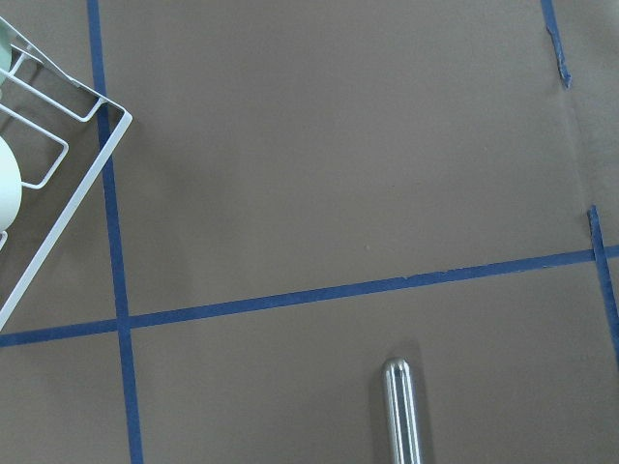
Q: How far is the point at (x=325, y=358) from where the picture was taken? Roughly is fine.
A: Maybe 37 centimeters.
Q: Checking: how far is the point at (x=14, y=148) from my camera right now? Roughly is fine.
A: Around 38 centimeters.
Q: What's the straight distance from the point at (x=475, y=251) over to the point at (x=416, y=449)? Roughly is fine.
A: Around 17 centimeters.
Q: Determine whether the point at (x=475, y=251) is positioned at a distance of less than 57 centimeters from the camera.
A: Yes
Q: What's the depth to the point at (x=416, y=449)? Roughly is fine.
A: About 35 centimeters from the camera.
Q: depth of the point at (x=245, y=262)
Roughly is fine.
A: That's 37 centimeters.
Q: The point at (x=224, y=222) is how far from the camera? Roughly is fine.
A: About 38 centimeters.
Q: If I drew a straight line from the point at (x=337, y=403) to the point at (x=14, y=148), how long would it be? Roughly is fine.
A: They're about 34 centimeters apart.
